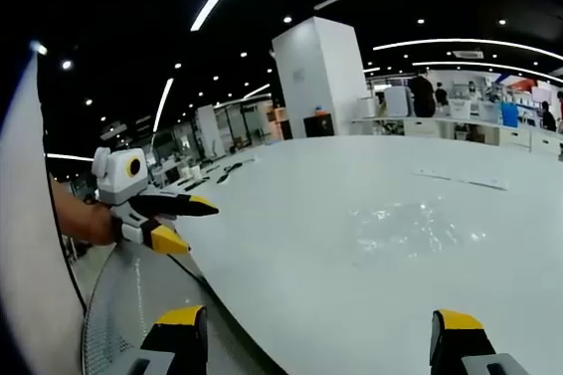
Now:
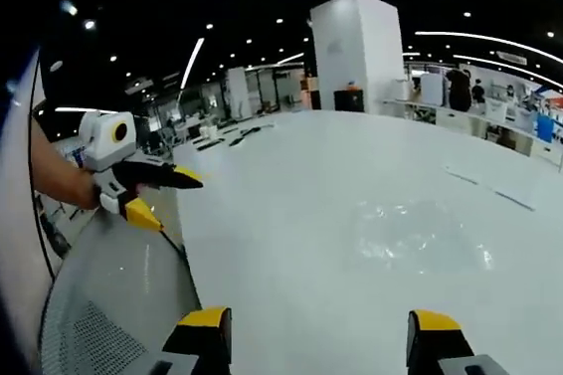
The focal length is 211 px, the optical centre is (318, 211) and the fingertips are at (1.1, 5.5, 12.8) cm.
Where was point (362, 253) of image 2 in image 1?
[360, 253]
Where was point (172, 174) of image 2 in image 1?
[188, 203]
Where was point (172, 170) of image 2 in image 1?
[188, 200]
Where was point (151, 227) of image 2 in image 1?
[178, 252]
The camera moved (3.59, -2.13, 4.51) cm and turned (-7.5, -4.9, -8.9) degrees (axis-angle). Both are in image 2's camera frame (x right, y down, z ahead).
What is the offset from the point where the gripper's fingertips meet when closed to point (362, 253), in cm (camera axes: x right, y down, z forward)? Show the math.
Match in image 1: (360, 253)
Lens distortion: small
With the camera's turn undone = (360, 253) rotated by (7.5, 4.9, 8.9) degrees = (373, 233)
Parallax in y = 233 − 253 = -20 px
Pixels from centre = 233 − 211 = 22 px
Depth = (focal length × move down − pixels from centre × move ahead) ÷ parallax = (211 × (-2.13) − 22 × 4.51) ÷ (-20) = (-449.43 − 99.22) ÷ (-20) = -548.65 ÷ (-20) = 27.4 cm
Right of the camera ≈ 6.0 cm
Down from the camera ≈ 5.6 cm
Offset = (right, down, depth) − fingertips = (6.0, 5.6, 27.4) − (1.1, 5.5, 12.8) = (4.9, 0.1, 14.6) cm
If I closed now, would that point be between the fingertips? no
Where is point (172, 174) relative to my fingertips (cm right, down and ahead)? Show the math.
Match in image 1: (188, 203)
Lens distortion: too large to triangulate
Depth ≈ 22.9 cm
Right of the camera ≈ -19.4 cm
Down from the camera ≈ -4.9 cm
Offset = (right, down, depth) − fingertips = (-19.4, -4.9, 22.9) − (1.1, 5.5, 12.8) = (-20.5, -10.4, 10.1) cm
If I closed now, would that point be between the fingertips? no
